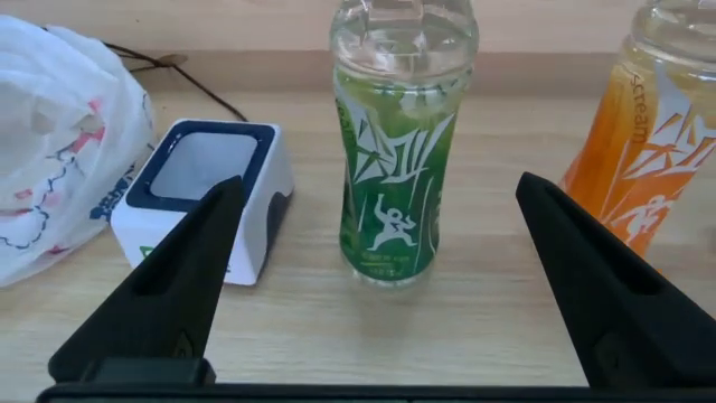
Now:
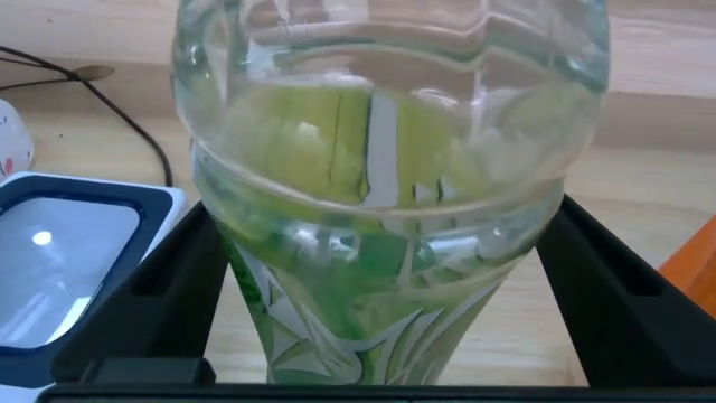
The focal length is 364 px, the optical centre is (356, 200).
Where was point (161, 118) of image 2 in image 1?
[232, 91]
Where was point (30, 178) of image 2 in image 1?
[185, 122]
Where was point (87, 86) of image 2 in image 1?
[176, 69]
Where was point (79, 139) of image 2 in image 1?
[178, 109]
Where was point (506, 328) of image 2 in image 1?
[490, 215]
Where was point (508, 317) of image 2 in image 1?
[493, 208]
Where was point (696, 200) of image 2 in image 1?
hidden
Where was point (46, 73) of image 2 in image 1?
[137, 62]
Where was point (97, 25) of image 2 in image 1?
[175, 21]
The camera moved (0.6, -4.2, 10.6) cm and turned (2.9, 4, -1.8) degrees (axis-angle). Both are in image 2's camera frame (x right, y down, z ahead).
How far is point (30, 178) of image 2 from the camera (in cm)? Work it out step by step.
Same point in image 1: (185, 122)
Lens distortion: small
Corrected for the turn = (185, 122) rotated by (-2.9, -4, 1.8) degrees = (157, 133)
Shift in x = 157 - 30 = 127 px
Pixels from centre = 157 - 356 = -199 px
Depth = (focal length * move right - pixels from centre * move ahead) / shift = (364 * 0.6 - (-199) * 10.6) / 127 = (218.4 - (-2109.4)) / 127 = 2327.8 / 127 = 18.3 cm
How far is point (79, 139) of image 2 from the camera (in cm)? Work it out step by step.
Same point in image 1: (178, 109)
Lens distortion: small
Corrected for the turn = (178, 109) rotated by (-2.9, -4, 1.8) degrees = (151, 119)
Shift in x = 151 - 79 = 72 px
Pixels from centre = 151 - 356 = -205 px
Depth = (focal length * move right - pixels from centre * move ahead) / shift = (364 * 0.6 - (-205) * 10.6) / 72 = (218.4 - (-2173)) / 72 = 2391.4 / 72 = 33.2 cm
